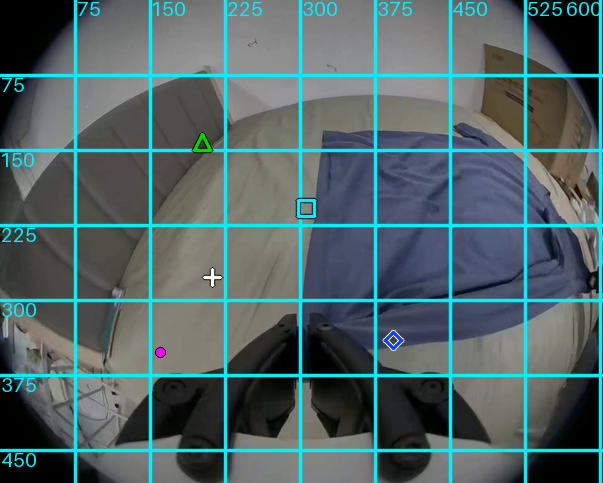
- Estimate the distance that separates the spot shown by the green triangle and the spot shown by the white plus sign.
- about 650 millimetres
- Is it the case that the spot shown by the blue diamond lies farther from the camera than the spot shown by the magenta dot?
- no
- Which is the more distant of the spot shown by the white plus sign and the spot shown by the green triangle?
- the spot shown by the green triangle
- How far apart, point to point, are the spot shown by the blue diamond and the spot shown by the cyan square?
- about 201 millimetres
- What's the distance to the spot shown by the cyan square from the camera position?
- about 257 millimetres
